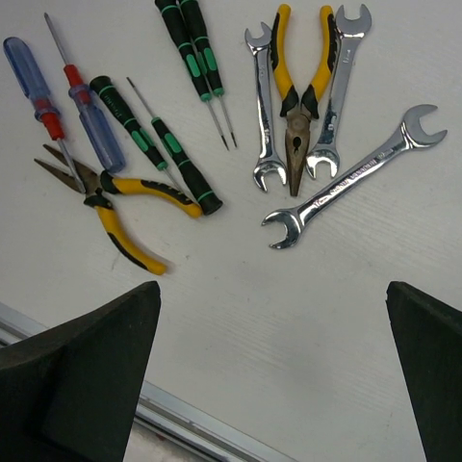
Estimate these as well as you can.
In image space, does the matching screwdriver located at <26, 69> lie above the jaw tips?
Yes.
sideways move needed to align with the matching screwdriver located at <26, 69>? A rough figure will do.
Left: 22 cm.
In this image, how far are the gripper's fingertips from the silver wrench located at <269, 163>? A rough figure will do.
20 cm.
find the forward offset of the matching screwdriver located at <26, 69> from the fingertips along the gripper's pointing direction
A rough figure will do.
25 cm.
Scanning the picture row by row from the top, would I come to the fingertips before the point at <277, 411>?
Yes.
